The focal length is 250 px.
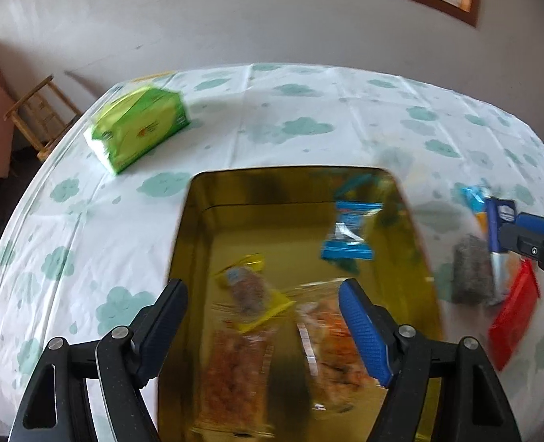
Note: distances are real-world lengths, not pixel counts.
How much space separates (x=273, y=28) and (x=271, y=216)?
1.054 meters

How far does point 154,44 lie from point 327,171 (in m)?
1.240

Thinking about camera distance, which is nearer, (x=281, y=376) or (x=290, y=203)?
(x=281, y=376)

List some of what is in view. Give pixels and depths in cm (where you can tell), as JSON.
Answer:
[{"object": "tabletop", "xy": [304, 114], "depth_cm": 32.7}, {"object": "blue-wrapped snack", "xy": [349, 232], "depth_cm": 19.3}, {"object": "gold tin", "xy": [201, 225], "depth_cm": 21.2}, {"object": "wooden chair", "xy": [39, 122]}]

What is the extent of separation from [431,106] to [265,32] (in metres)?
0.863

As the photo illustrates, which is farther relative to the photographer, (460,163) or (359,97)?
(359,97)

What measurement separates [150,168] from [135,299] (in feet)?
0.537

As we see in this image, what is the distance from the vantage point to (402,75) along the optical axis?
0.957 metres

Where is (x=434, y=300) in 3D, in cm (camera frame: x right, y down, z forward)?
(10.6, 5.2, 12.8)

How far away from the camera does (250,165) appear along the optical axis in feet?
0.876

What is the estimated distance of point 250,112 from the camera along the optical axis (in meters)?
0.332

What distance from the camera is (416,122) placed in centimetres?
32.8

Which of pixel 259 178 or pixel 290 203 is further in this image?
pixel 290 203

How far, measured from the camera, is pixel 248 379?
133mm

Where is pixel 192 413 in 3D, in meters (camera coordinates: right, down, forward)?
(-0.054, 0.135, 0.126)

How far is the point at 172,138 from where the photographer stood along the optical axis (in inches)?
11.95

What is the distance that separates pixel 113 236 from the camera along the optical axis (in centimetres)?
21.7

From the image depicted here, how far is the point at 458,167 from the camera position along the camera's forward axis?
0.269 m
